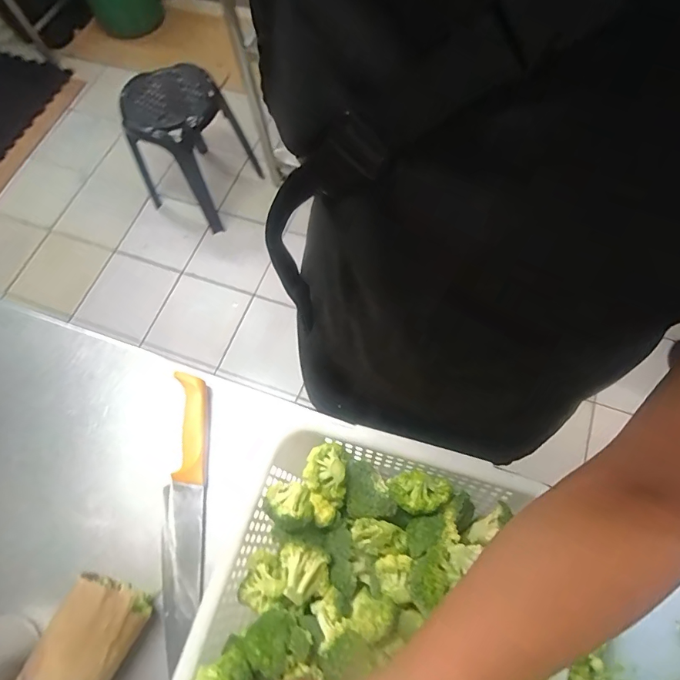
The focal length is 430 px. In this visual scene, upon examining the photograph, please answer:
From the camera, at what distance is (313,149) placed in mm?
237

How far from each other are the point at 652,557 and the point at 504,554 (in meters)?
0.091

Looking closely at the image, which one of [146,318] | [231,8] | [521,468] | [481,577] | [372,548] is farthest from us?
[146,318]

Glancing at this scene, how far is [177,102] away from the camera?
133.7 centimetres

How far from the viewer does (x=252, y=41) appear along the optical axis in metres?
1.249

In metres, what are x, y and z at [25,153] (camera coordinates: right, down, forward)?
(-1.317, -0.779, 1.842)

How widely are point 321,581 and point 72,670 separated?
0.780 ft

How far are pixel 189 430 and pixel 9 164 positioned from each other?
1.902m

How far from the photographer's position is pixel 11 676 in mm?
415

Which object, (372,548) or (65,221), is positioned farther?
(65,221)

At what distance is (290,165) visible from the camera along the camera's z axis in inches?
65.22

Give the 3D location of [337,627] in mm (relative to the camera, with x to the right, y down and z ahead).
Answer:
(-2, 256, 382)

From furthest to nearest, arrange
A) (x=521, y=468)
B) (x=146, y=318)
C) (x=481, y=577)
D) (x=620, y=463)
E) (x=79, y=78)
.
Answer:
(x=79, y=78)
(x=146, y=318)
(x=521, y=468)
(x=481, y=577)
(x=620, y=463)

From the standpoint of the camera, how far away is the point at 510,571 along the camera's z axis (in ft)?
0.918

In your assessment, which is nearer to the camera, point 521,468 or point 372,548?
point 521,468

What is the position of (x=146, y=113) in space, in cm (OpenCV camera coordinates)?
(-58.5, -68.5, 133.0)

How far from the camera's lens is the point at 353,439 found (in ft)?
1.429

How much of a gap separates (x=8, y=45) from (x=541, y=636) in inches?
108.47

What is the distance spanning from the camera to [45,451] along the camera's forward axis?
0.542m

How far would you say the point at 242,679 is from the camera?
348 millimetres

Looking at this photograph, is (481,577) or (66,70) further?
(66,70)

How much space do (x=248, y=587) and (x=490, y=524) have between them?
0.244 metres

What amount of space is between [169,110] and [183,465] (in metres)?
1.219
